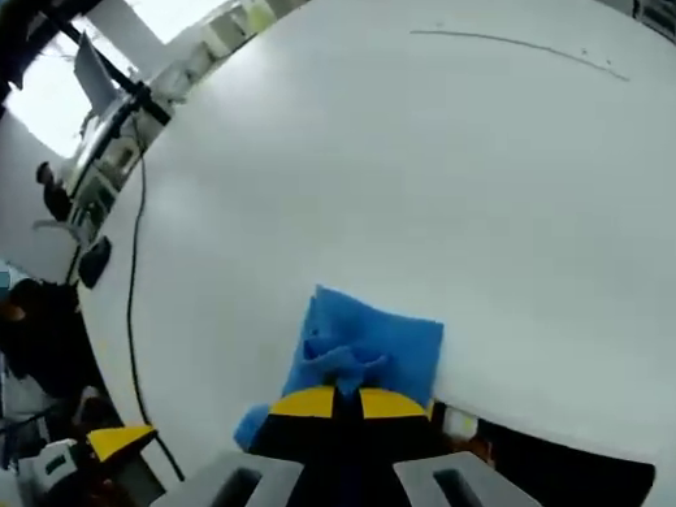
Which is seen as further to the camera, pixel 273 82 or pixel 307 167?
pixel 273 82

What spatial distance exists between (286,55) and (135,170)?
1.193ft

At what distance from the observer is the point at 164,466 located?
0.151 meters

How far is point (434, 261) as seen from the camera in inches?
5.82

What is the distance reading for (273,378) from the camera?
15.4 centimetres

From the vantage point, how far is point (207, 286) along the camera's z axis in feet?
0.675

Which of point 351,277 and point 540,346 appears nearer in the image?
point 540,346

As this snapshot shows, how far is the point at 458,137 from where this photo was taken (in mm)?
176

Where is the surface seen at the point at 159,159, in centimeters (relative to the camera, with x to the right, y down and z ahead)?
(-30.6, -16.6, 37.9)

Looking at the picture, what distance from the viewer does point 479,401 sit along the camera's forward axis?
0.109 m

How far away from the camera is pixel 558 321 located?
10.8 centimetres

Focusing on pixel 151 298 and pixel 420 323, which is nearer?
pixel 420 323

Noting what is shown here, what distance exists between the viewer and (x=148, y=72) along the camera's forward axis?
2744mm

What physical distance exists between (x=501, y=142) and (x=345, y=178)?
0.121 metres

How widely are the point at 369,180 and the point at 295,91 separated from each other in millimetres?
186

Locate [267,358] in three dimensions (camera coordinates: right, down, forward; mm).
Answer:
(-45, 66, 161)

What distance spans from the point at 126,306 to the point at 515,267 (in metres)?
0.373

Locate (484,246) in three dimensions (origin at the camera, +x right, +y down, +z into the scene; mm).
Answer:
(83, -5, 140)

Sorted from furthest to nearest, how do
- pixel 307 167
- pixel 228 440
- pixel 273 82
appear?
1. pixel 273 82
2. pixel 307 167
3. pixel 228 440

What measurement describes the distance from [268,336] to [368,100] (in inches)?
8.60

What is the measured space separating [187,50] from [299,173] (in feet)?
15.927

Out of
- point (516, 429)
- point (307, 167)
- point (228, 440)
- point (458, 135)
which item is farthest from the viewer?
point (307, 167)

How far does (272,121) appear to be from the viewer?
0.887 feet
